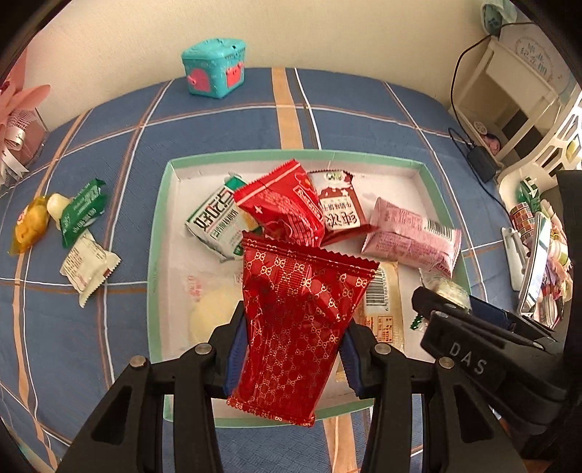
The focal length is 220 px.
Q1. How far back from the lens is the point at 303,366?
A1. 10 cm

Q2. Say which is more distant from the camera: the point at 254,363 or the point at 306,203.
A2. The point at 306,203

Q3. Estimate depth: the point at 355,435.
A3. 14 cm

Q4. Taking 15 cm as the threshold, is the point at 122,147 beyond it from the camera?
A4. Yes

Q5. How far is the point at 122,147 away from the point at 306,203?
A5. 28 cm

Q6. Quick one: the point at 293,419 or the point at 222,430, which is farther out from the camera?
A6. The point at 222,430

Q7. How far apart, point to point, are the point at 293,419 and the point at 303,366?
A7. 4 cm

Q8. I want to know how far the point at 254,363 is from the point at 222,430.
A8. 11 cm

